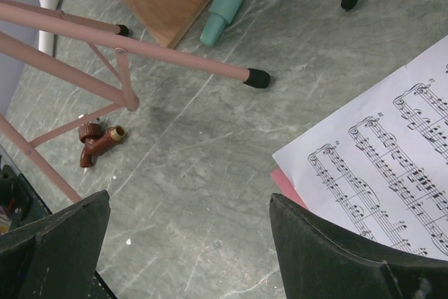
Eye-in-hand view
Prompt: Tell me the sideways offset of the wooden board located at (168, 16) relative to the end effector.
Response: Just about 42 millimeters left.

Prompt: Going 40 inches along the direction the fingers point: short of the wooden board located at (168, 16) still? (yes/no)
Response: No

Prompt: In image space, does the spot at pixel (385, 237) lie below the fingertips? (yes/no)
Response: Yes.

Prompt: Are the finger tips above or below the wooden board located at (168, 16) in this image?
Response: In the image, the finger tips are below the wooden board located at (168, 16).

